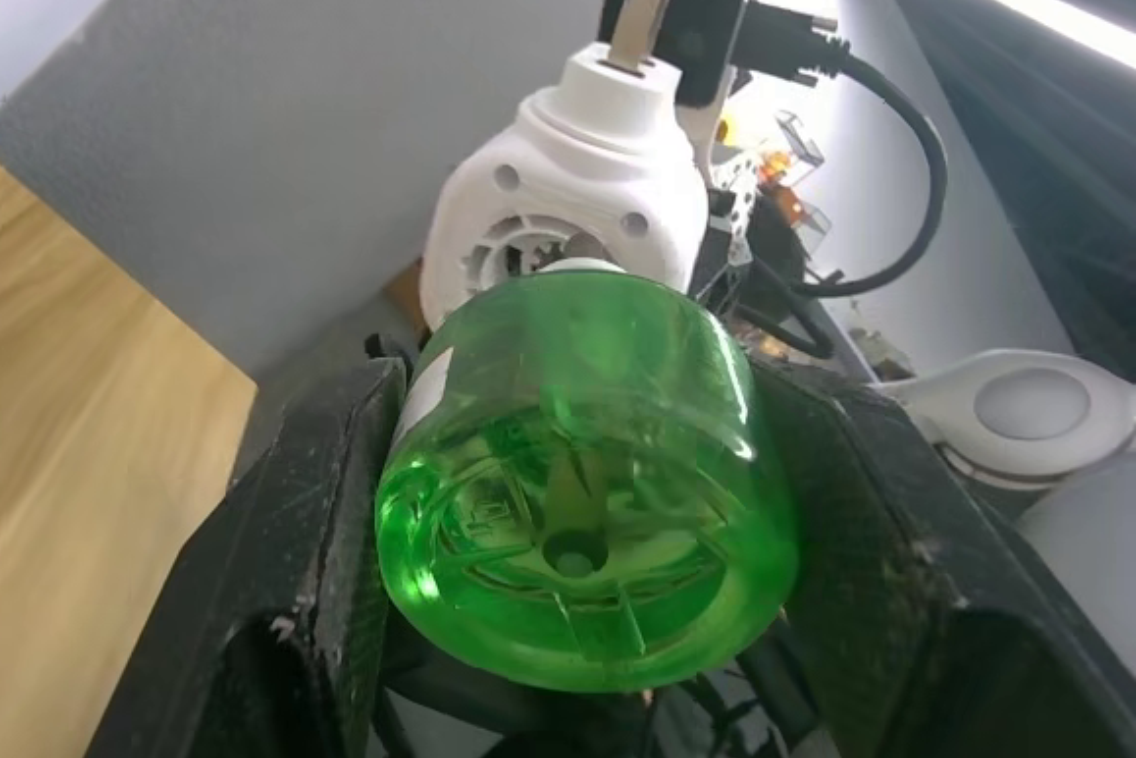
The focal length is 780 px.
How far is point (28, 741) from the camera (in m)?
0.295
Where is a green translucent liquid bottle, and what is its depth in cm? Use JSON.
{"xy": [589, 529], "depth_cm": 7.9}
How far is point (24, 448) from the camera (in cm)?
37.9
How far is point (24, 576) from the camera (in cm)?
33.8
